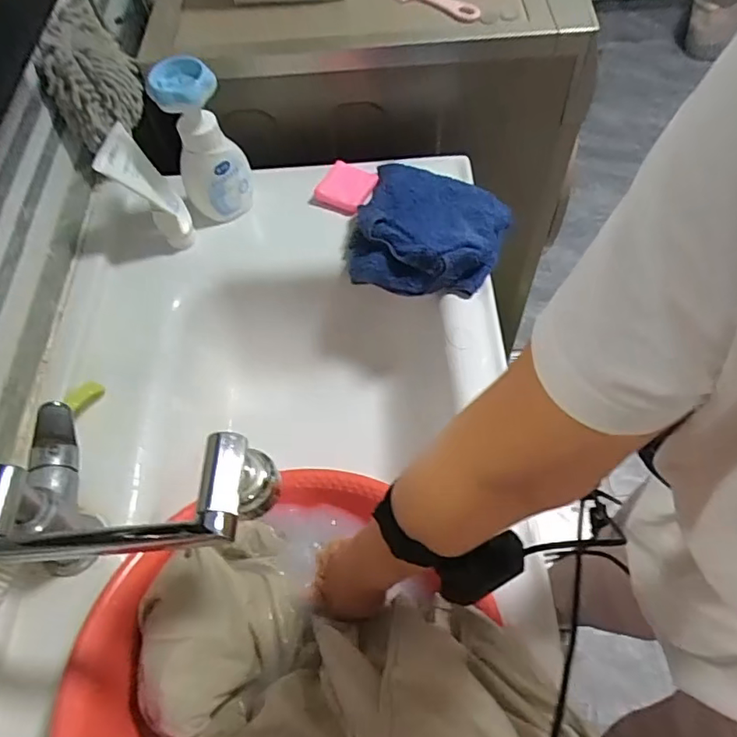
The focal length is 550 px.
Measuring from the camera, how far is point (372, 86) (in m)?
0.739

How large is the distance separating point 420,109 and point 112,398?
56.7cm

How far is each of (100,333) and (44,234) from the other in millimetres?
125

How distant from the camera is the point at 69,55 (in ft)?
2.007

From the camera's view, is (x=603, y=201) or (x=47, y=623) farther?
(x=603, y=201)

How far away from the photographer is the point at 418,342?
2.282ft

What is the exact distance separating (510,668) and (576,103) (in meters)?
0.721

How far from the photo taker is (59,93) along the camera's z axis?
0.632 meters

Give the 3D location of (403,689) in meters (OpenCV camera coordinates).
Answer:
(0.026, 0.243, 0.418)

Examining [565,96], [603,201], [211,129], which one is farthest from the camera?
[603,201]

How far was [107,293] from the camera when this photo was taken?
0.659m

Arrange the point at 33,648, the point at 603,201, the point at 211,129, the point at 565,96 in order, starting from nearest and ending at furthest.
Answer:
the point at 33,648, the point at 211,129, the point at 565,96, the point at 603,201

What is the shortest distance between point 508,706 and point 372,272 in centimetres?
45.8

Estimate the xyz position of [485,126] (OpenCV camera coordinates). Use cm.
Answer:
(16.8, -34.7, 79.3)

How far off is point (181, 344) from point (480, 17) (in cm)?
56.6

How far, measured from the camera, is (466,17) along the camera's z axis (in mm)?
711

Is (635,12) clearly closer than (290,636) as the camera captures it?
No

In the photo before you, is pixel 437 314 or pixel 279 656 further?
pixel 437 314

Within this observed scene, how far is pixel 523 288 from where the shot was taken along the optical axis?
1.110m

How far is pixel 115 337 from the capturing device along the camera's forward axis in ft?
2.221

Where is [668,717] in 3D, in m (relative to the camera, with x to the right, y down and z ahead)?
(0.473, 0.551, 0.873)

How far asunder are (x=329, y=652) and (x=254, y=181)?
0.550 m

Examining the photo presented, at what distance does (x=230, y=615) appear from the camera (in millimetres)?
500
